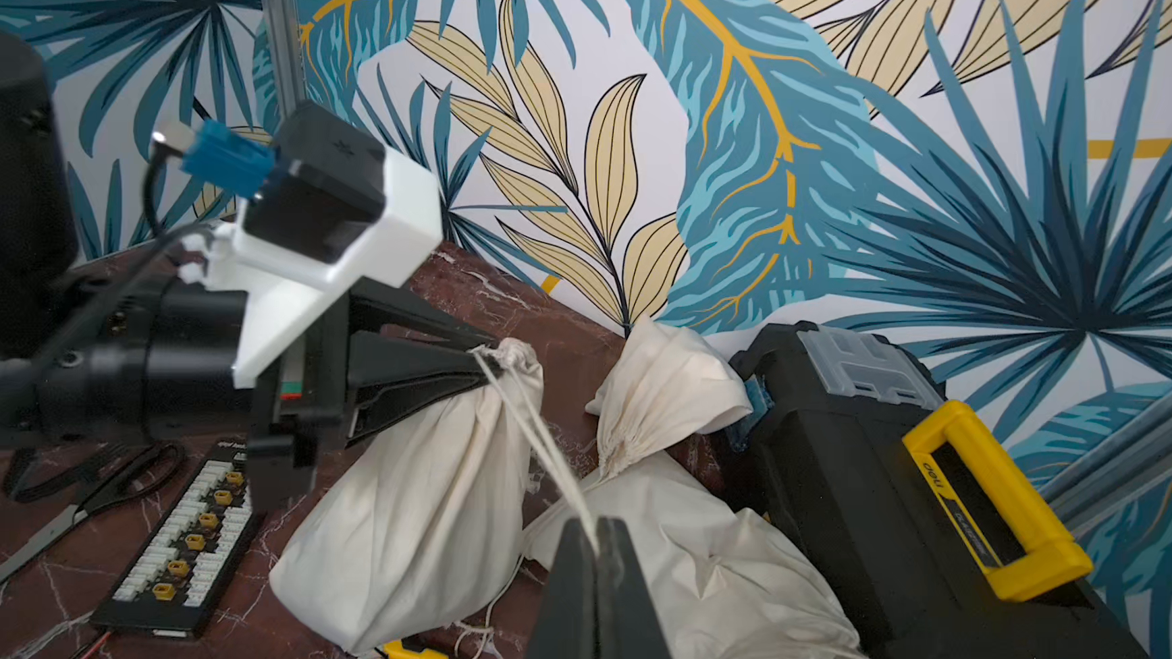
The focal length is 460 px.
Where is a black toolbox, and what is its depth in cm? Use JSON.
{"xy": [869, 478], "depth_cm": 36.3}
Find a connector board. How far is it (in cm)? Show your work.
Location: (179, 550)
Endpoints: (160, 525), (232, 577)
Size in pixels = √((232 − 160)² + (577 − 525)²) = 89 px
True size ≈ 7.4 cm
Depth = focal length × true size / size in pixels = 460 × 7.4 / 89 = 38.2 cm
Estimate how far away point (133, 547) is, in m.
0.367
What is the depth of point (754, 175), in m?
0.541
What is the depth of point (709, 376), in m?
0.467
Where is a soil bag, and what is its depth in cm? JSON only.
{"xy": [406, 512], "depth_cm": 24.4}
